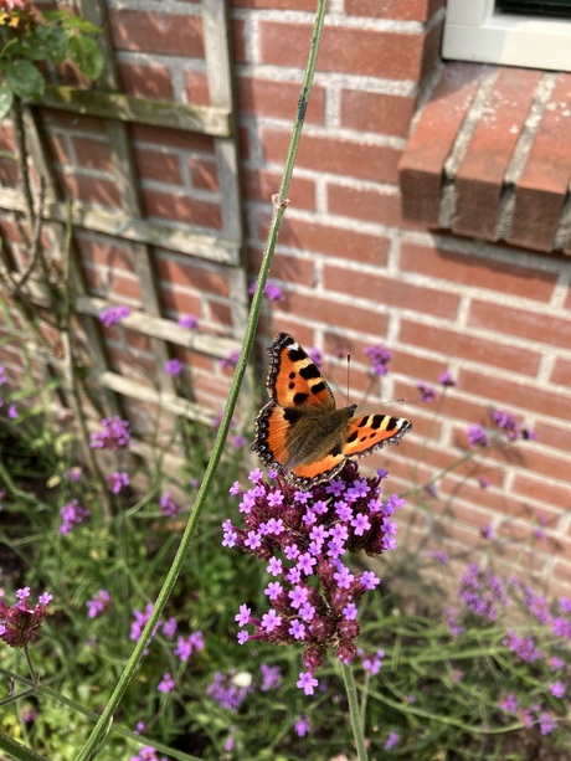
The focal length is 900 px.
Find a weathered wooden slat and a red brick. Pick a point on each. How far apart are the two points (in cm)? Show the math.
Weathered wooden slat: at (140, 111), depth ~ 111.7 cm
Red brick: at (492, 152), depth ~ 93.9 cm
Gap in the image plane ~ 40.7 cm
Depth gap = 111.7 - 93.9 = 17.8 cm
Total distance = sqrt(gap in the image plane**2 + depth gap**2) = sqrt(40.7**2 + 17.8**2) = 44.4 cm
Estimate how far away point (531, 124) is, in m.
0.94
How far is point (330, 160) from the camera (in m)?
1.05
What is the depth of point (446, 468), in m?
1.26
